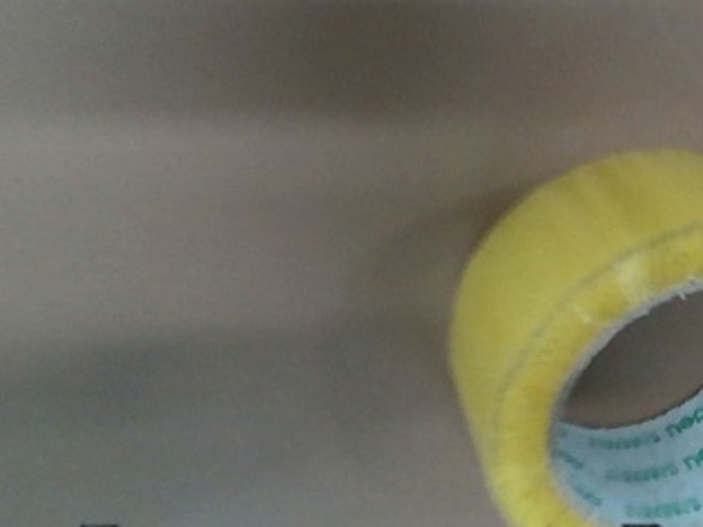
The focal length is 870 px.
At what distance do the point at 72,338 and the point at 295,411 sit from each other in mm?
61

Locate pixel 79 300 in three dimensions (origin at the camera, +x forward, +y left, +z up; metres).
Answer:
(0.221, 0.067, -0.009)

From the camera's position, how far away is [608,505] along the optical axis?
0.22 metres

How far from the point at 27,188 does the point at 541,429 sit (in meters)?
0.13

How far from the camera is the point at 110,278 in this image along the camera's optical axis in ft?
0.72

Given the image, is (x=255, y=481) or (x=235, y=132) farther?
(x=255, y=481)

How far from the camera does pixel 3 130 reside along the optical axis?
0.20 m

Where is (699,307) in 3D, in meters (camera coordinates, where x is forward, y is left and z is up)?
(0.240, -0.099, -0.012)

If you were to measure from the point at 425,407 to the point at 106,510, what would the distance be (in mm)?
93

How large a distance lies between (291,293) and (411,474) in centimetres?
7.0

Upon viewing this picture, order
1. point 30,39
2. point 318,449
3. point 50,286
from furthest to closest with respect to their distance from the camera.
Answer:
point 318,449 → point 50,286 → point 30,39

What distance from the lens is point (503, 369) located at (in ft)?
0.63

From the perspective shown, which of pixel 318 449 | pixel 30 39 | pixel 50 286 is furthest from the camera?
pixel 318 449

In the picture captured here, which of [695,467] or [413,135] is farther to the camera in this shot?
[695,467]

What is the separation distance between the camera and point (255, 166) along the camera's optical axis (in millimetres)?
210

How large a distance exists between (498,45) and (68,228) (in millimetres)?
112

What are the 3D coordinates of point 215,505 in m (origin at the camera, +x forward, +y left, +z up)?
(0.253, 0.038, -0.069)

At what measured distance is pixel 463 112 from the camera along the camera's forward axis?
208 millimetres

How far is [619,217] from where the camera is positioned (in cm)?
18.9

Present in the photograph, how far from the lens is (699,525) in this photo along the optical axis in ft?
0.72

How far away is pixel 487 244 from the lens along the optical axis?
8.64 inches

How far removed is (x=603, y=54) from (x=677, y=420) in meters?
0.11

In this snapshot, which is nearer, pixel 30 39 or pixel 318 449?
pixel 30 39
